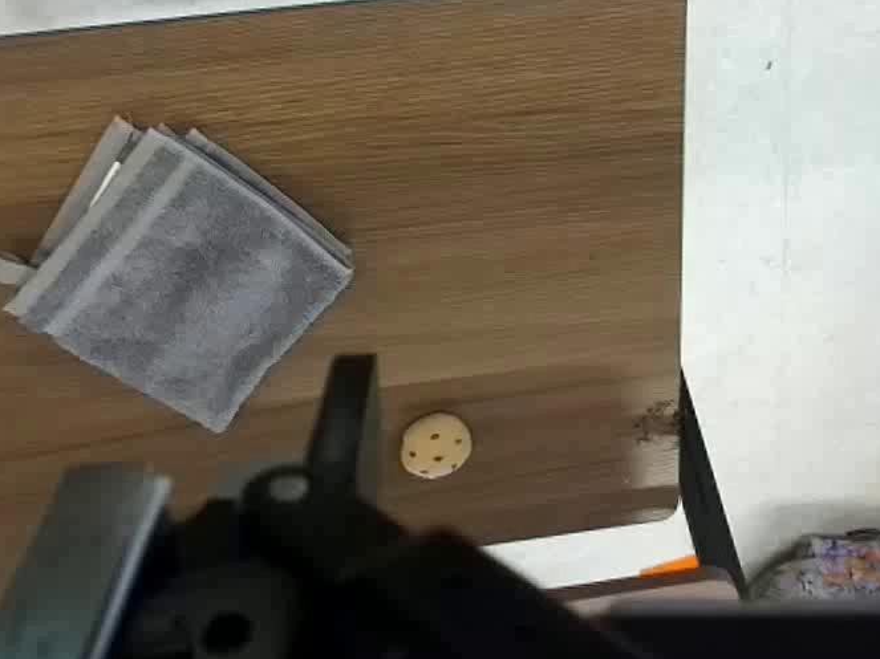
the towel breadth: 17.9 cm.
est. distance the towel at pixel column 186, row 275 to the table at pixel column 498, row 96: 24.3 cm.
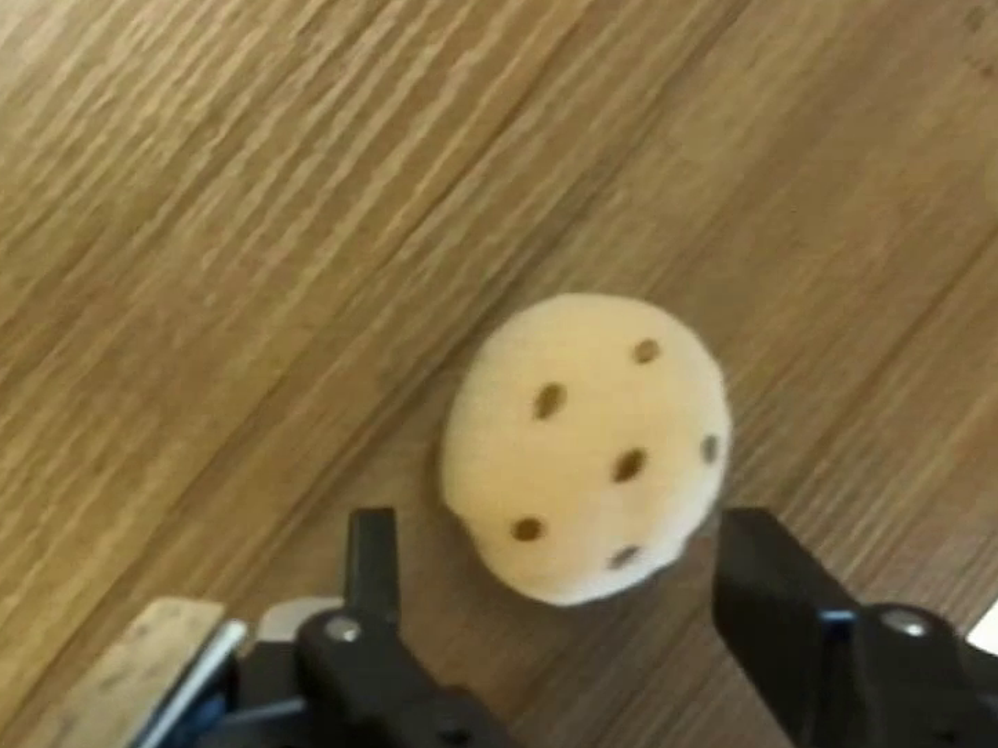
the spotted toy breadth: 4.9 cm.
